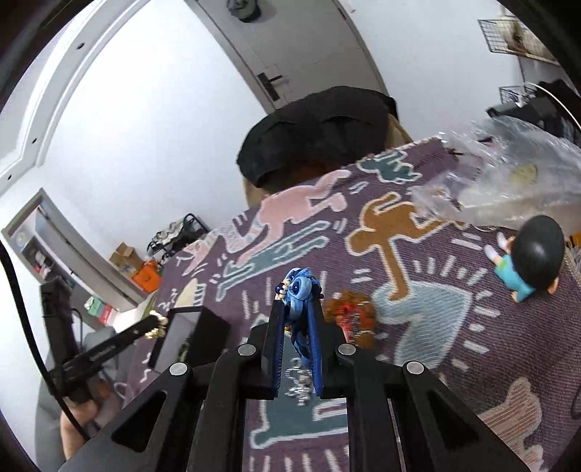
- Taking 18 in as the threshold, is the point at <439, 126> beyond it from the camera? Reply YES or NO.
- YES
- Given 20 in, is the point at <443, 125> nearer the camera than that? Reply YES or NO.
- NO
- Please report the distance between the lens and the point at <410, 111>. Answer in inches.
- 44.4 in
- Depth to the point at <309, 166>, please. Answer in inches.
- 24.2 in
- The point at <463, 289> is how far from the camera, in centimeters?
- 18.7 cm
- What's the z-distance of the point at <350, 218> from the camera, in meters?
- 0.354 m
